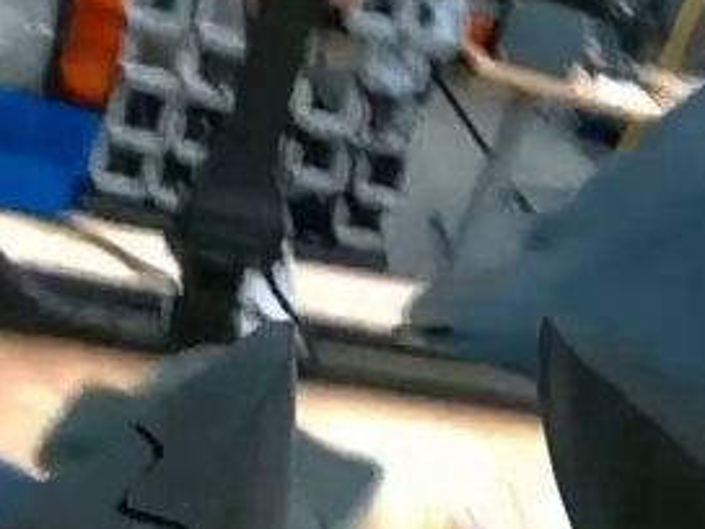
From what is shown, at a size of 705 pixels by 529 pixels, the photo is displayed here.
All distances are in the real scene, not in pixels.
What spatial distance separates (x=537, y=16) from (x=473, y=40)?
7.84 inches

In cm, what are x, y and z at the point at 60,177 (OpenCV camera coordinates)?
(-78.1, -23.3, 220.6)

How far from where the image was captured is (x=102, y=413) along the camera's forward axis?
48.4cm

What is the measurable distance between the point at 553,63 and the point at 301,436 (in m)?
1.920

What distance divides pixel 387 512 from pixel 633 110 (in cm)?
194.7

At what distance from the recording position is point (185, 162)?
2.292m

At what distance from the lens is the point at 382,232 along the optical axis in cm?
249.1

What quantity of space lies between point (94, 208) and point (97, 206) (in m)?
0.013

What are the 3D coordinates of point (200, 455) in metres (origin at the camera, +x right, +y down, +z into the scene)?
(-0.012, 0.015, 0.068)

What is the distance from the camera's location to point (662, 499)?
7.6 centimetres

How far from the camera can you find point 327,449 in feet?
1.958

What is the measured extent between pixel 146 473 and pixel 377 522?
0.539m

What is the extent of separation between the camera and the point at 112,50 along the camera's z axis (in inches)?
100.01

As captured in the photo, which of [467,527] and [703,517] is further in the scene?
[467,527]

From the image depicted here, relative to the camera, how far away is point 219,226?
595 mm

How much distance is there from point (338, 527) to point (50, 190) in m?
1.880

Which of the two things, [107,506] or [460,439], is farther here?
[460,439]

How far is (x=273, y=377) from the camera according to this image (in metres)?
0.086

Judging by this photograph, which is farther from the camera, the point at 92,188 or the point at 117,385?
the point at 92,188

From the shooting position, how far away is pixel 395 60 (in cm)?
220.7

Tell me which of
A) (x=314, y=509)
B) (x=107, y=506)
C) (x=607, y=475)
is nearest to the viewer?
(x=107, y=506)

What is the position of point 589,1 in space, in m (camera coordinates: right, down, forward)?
(0.641, -0.715, 2.242)

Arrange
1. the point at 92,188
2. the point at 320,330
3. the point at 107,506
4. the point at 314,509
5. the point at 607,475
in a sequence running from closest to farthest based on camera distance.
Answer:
the point at 107,506 < the point at 607,475 < the point at 314,509 < the point at 320,330 < the point at 92,188
